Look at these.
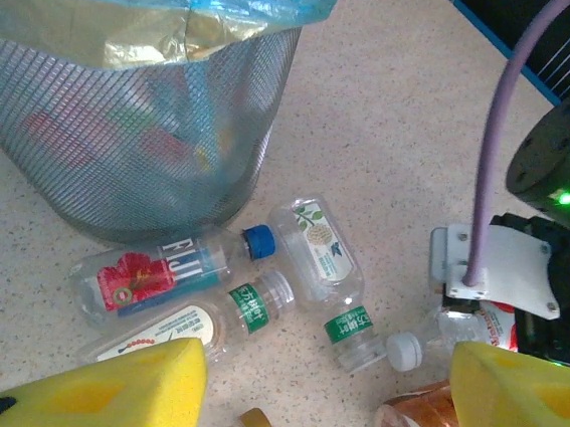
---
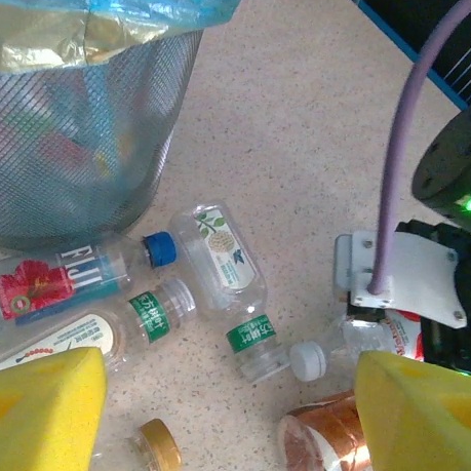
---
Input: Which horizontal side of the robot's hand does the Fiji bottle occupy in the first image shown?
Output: left
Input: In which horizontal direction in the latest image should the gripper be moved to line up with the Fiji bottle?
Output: left
